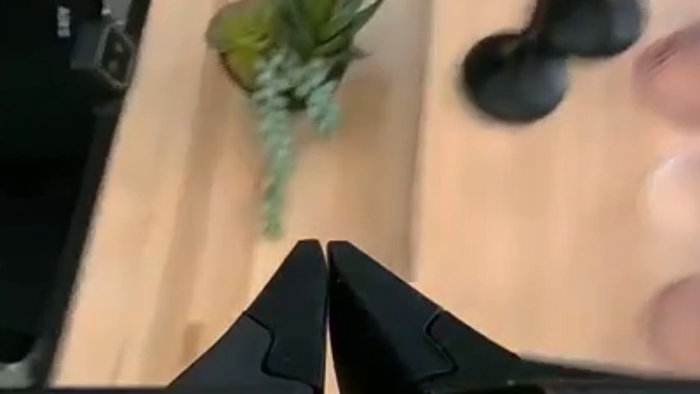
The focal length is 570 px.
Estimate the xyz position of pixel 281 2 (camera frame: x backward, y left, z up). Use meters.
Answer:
(-0.376, 0.047, 0.131)

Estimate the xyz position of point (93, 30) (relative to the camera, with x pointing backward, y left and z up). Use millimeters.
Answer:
(-435, 209, 135)

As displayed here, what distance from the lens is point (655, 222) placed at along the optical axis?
1.185 feet

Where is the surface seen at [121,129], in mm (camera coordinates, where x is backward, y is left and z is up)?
(-466, 197, 58)

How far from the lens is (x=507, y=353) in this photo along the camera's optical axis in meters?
0.07

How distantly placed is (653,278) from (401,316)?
326 millimetres

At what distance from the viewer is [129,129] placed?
465 millimetres

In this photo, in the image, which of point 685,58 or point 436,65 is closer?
point 685,58

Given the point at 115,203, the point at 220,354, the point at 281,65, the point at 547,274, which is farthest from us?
the point at 115,203

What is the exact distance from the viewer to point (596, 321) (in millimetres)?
349

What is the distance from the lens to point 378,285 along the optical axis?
0.09 m

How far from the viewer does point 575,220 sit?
0.37 m

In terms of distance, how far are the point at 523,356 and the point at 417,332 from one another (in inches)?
11.76

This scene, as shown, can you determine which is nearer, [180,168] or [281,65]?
[281,65]

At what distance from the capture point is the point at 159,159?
17.88 inches

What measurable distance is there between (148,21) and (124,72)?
64mm

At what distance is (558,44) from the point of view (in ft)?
1.30

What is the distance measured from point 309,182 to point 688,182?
24.4cm

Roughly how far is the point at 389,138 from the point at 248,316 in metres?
0.38

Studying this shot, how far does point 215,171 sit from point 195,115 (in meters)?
0.06

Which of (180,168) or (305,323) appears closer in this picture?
(305,323)

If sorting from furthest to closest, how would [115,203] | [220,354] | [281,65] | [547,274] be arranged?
[115,203] > [281,65] > [547,274] > [220,354]

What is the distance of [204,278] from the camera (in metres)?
0.42
